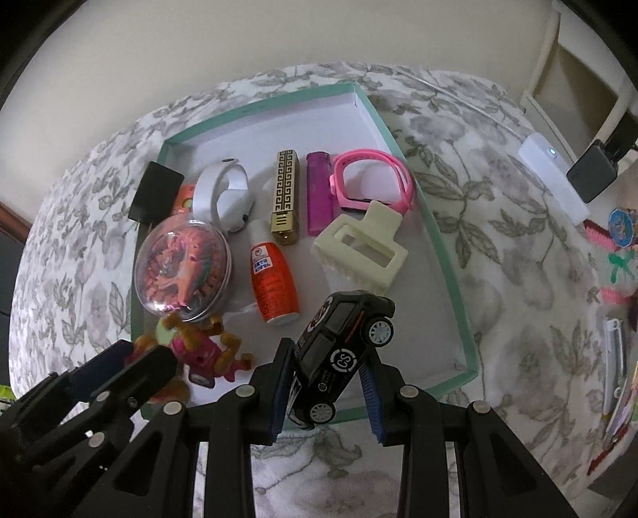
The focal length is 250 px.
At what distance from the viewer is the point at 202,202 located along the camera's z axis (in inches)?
5.90

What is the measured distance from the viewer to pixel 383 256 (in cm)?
14.1

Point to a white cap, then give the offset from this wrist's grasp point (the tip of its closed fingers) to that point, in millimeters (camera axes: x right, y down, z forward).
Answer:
[260, 232], offset (-44, -70, 35)

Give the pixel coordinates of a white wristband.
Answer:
[223,191]

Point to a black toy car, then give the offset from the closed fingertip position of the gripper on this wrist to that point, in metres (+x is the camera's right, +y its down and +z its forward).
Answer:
[343, 351], offset (0.007, -0.008, -0.034)

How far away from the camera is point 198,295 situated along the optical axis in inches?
4.99

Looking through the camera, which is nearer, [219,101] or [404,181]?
[404,181]

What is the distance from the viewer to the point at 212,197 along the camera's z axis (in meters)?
0.150

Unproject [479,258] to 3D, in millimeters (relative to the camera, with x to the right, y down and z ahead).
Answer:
(121, -17, 162)

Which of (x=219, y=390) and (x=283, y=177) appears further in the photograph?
(x=283, y=177)

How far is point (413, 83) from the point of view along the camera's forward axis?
238 mm

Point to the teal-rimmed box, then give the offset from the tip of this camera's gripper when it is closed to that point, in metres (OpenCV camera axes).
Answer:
(451,275), offset (0.076, -0.040, 0.006)

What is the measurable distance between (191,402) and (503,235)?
0.284 m

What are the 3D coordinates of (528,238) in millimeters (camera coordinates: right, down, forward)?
(184, -38, 161)

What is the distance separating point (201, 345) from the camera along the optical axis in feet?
0.379

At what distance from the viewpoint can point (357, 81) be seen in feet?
0.802

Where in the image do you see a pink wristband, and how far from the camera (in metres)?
(371, 179), 0.188 metres

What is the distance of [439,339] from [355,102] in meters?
0.251

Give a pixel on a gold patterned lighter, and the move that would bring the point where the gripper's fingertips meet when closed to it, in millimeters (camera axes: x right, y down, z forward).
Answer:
(285, 195), offset (-28, -97, 37)

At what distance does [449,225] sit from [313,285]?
0.380ft

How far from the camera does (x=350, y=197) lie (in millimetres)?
184

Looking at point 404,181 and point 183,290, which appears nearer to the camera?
point 183,290

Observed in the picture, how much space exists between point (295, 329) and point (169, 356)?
0.082 meters
